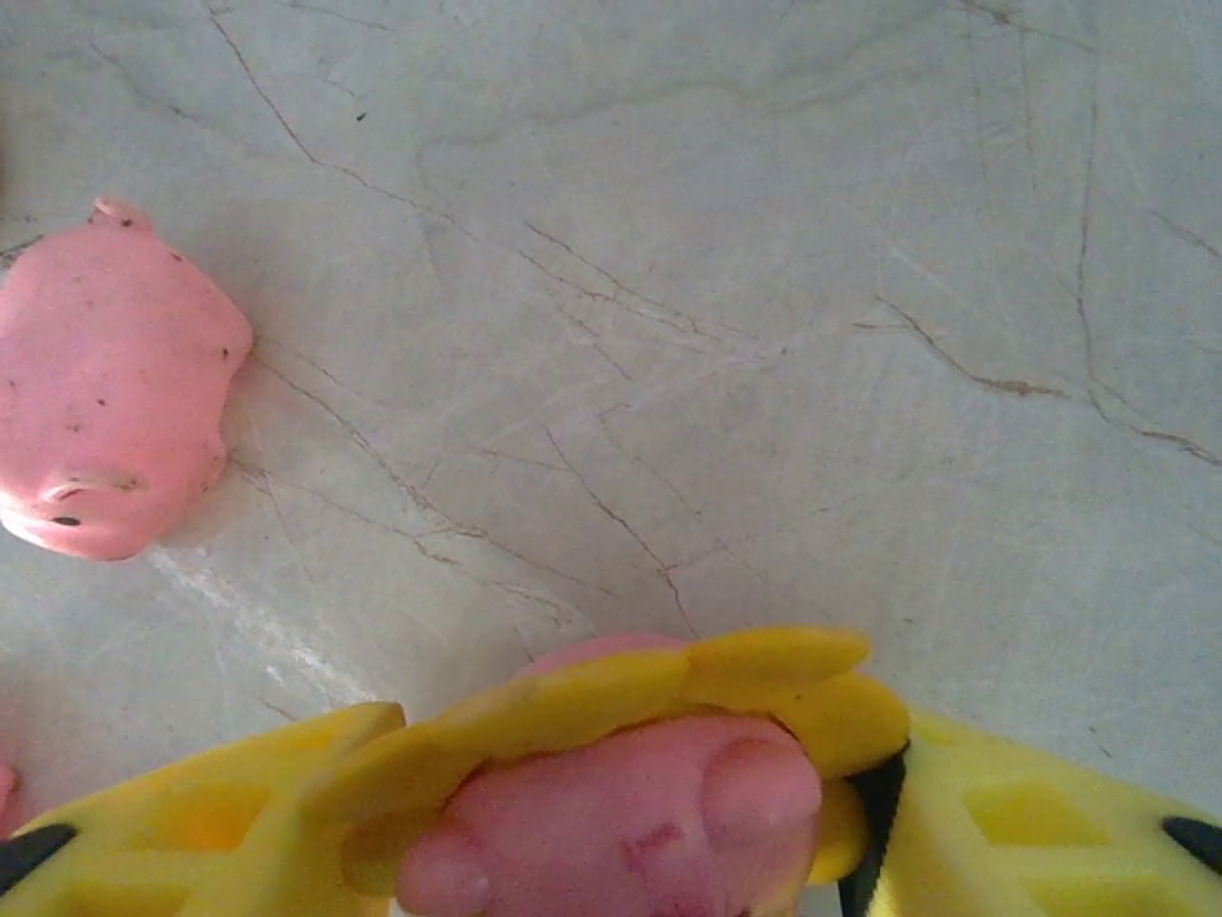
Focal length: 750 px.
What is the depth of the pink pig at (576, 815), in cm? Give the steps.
Real size ≈ 3.2 cm
Opposite edges: (445, 815), (816, 815)
Apparent size = 816 − 445 = 371 px
Distance from the camera = focal length × real size ÷ apparent size = 750 × 3.2 ÷ 371 = 6.5 cm
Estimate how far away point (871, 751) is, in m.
0.07
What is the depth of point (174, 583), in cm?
11.9
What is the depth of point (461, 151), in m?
0.12
